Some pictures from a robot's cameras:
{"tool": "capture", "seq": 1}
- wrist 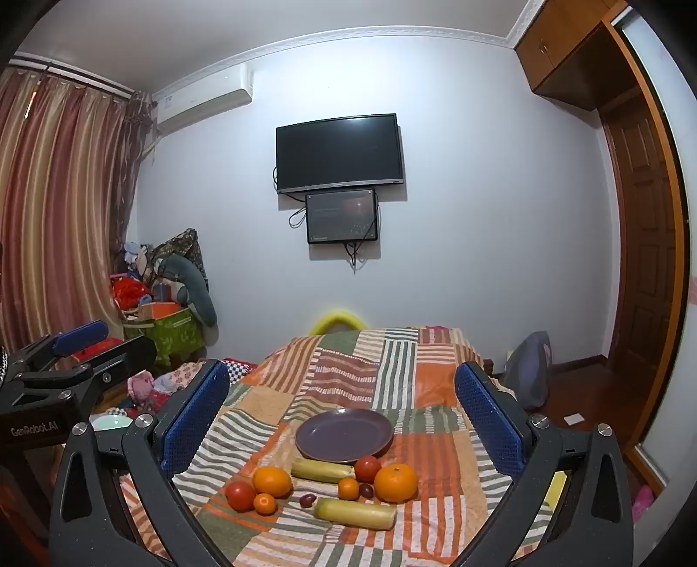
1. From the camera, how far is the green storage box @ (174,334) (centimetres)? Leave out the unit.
142.6
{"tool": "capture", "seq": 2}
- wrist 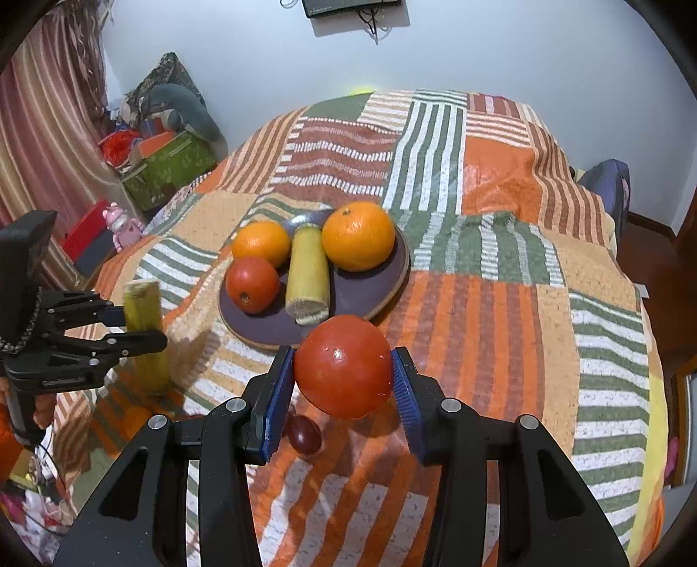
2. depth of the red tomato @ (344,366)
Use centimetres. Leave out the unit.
9.8
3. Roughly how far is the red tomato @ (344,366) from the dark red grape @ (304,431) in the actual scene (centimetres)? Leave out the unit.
8.4
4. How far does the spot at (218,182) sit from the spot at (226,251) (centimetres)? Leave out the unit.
19.9
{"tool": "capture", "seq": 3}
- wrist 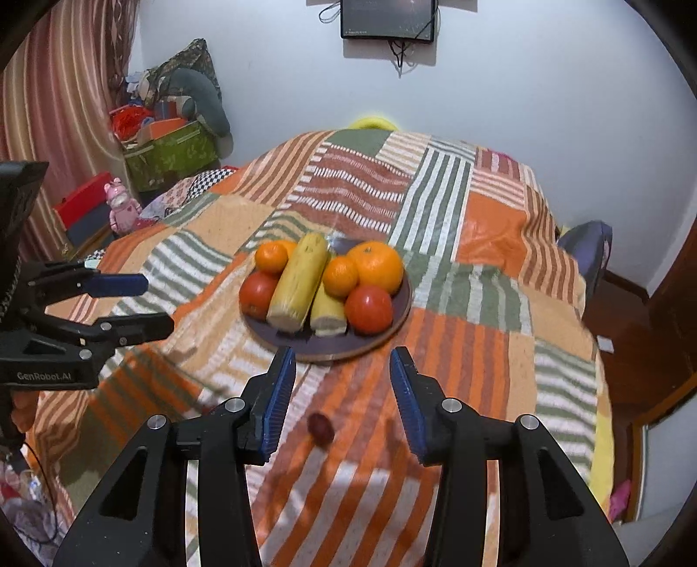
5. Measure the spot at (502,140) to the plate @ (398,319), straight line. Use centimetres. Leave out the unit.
118.7
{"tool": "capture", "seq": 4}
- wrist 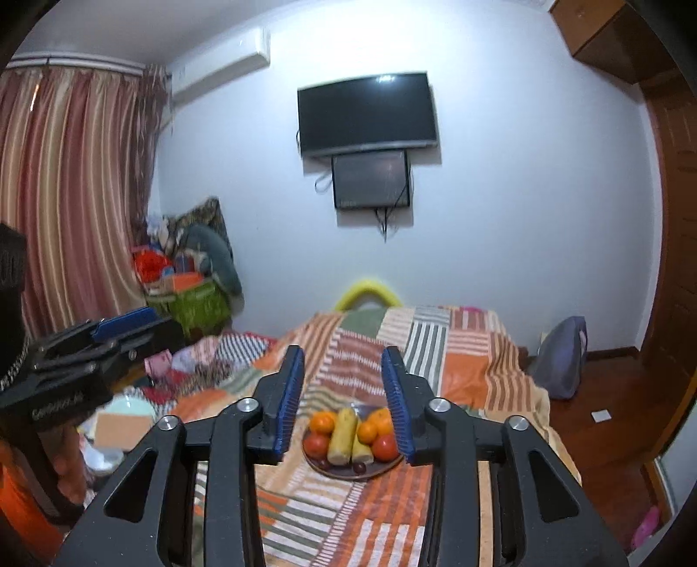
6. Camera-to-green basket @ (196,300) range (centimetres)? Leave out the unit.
147.8
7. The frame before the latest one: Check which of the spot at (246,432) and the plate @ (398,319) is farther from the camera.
plate @ (398,319)
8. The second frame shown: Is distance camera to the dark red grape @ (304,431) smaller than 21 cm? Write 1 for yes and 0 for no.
1
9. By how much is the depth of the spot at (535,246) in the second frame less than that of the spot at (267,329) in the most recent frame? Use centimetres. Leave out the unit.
158.9
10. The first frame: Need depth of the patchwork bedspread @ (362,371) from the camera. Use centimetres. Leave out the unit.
73.1
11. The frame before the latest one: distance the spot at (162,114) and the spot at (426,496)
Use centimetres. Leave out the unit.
169.6
